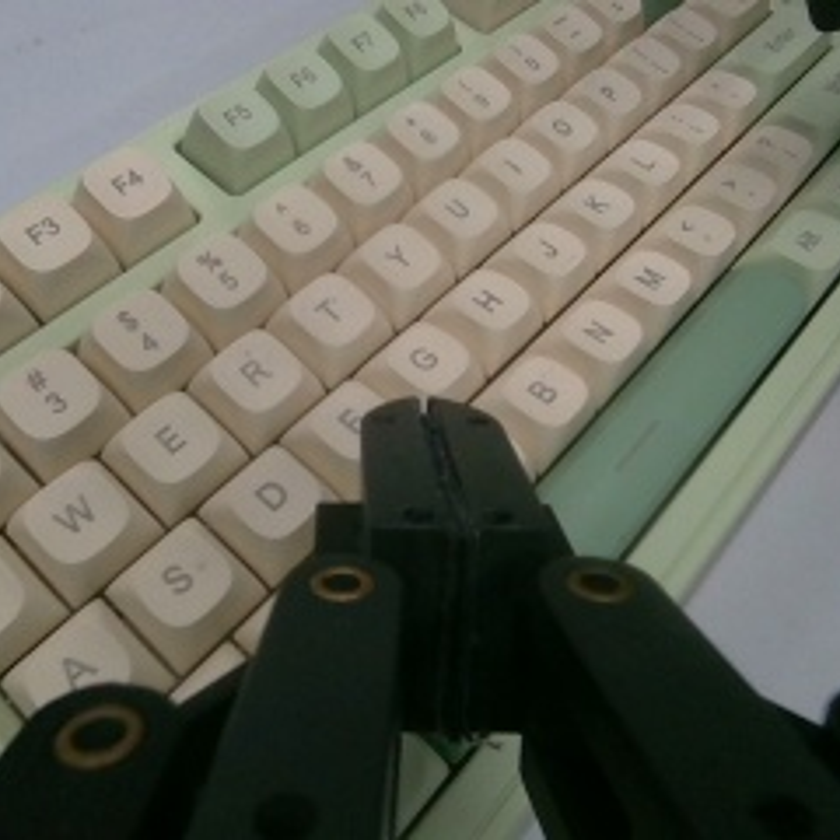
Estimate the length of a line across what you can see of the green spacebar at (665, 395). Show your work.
Physical size ≈ 1.7 cm
Edge pixels: (638, 371), (711, 436)
Size in the image = √((711 - 638)² + (436 - 371)²) = 98 px
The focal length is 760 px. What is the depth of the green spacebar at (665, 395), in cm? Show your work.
Distance from the camera = focal length × physical size / size in the image = 760 × 1.7 / 98 = 13.2 cm
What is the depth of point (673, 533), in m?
0.129
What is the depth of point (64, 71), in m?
0.222
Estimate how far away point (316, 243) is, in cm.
14.6
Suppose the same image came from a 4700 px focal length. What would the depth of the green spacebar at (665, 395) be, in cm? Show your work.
Distance from the camera = focal length × physical size / size in the image = 4700 × 1.7 / 98 = 81.5 cm
